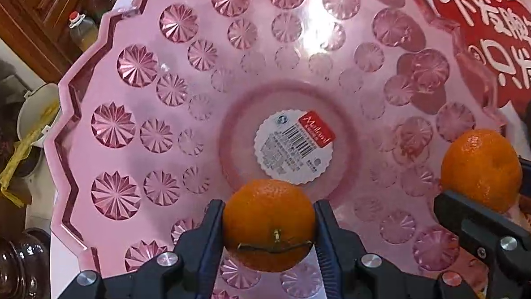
By my estimate, the orange seen at column 270, row 218 is 98 mm from the camera.
Measured across, the orange seen at column 270, row 218 comes to 36 mm.
